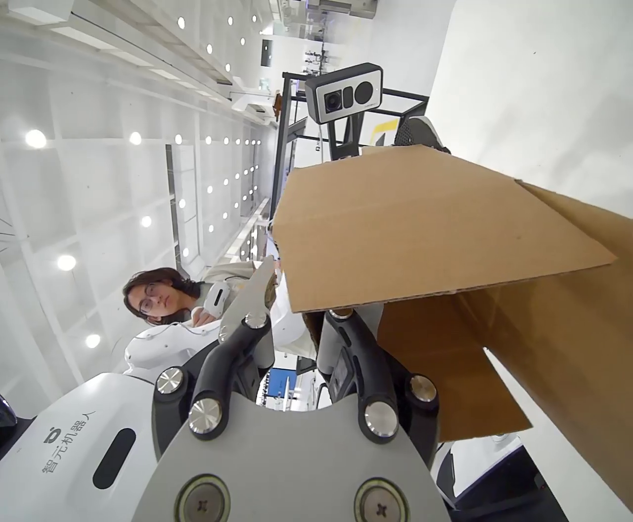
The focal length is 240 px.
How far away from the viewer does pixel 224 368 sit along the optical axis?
0.230ft

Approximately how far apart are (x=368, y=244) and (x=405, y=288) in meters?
0.02

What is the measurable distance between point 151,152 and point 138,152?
0.26 metres

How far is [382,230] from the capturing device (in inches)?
3.65

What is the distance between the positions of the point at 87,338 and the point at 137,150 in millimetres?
2851

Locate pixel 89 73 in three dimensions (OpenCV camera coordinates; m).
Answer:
(-2.677, -2.189, 2.731)

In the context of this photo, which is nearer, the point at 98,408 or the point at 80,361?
the point at 98,408

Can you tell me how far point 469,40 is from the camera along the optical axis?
0.39 m

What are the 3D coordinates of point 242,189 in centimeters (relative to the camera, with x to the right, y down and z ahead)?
(-161.8, -151.8, 603.6)

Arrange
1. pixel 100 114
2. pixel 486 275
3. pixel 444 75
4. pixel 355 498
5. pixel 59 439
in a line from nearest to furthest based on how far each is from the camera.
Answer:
pixel 355 498, pixel 486 275, pixel 59 439, pixel 444 75, pixel 100 114

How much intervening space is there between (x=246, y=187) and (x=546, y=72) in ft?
20.46

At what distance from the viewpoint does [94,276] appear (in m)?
3.21

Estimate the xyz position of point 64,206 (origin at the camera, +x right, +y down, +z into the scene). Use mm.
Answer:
(-2908, -512, 2734)

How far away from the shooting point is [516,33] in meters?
0.29

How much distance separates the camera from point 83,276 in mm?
3061

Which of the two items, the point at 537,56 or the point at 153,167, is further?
the point at 153,167

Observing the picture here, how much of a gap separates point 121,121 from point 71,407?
4.26 metres

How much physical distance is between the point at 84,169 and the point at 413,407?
4143 millimetres

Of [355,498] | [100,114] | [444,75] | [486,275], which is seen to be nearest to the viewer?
[355,498]

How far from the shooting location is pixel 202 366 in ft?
0.26

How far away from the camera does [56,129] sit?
2.52 metres

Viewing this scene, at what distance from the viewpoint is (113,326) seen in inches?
139.68

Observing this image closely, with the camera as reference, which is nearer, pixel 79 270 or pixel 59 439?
pixel 59 439
